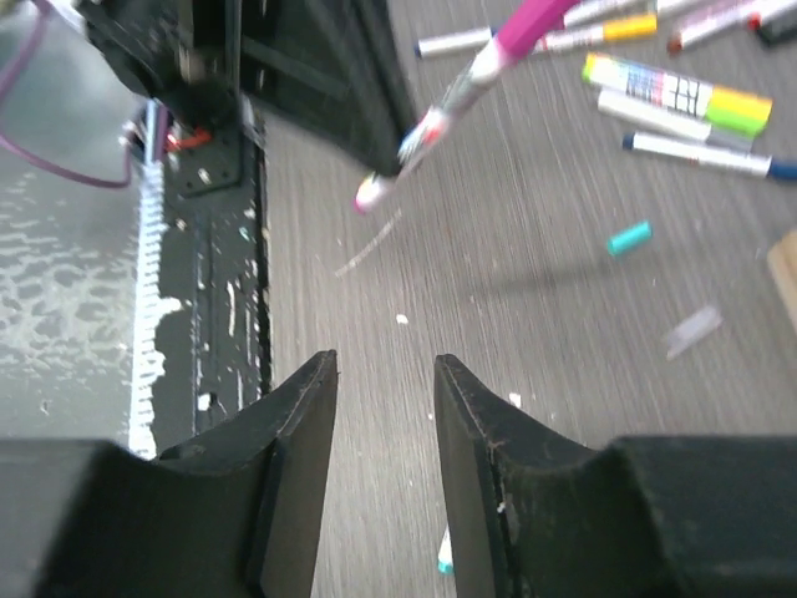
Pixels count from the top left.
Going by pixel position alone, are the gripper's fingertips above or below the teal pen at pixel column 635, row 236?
In the shot, the gripper's fingertips are below the teal pen at pixel column 635, row 236.
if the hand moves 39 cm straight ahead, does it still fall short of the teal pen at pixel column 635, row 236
nope
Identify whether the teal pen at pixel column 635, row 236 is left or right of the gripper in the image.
The teal pen at pixel column 635, row 236? right.
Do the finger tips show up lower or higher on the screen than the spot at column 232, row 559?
The finger tips are higher in the image.
